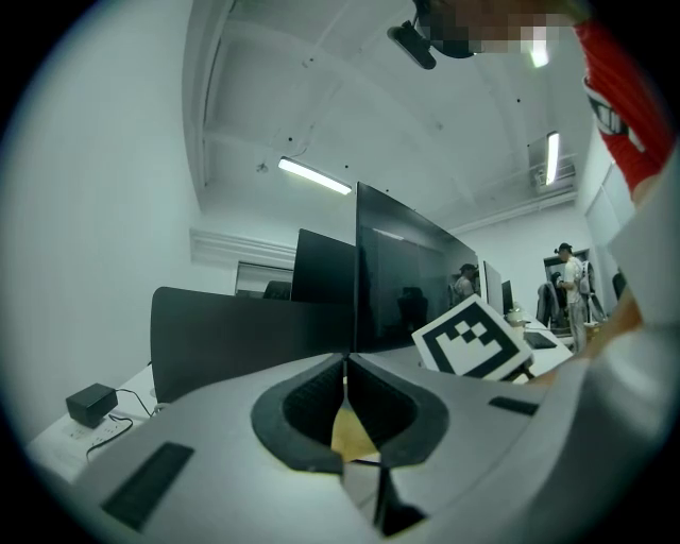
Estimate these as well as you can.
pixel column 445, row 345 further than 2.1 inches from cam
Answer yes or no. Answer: Yes
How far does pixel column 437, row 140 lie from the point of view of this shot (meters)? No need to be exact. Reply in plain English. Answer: Pixel column 437, row 140 appears at a camera distance of 1.94 meters.
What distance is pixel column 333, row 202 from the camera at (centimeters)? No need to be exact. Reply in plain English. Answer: Relative to the camera, pixel column 333, row 202 sits at a depth of 354 centimeters.
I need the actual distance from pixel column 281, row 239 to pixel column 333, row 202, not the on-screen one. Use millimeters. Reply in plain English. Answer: The actual distance between pixel column 281, row 239 and pixel column 333, row 202 is close to 1460 millimeters.
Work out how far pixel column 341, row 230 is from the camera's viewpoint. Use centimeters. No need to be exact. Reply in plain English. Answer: Pixel column 341, row 230 sits 418 centimeters from the camera.
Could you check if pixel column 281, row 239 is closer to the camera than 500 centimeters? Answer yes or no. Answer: Yes
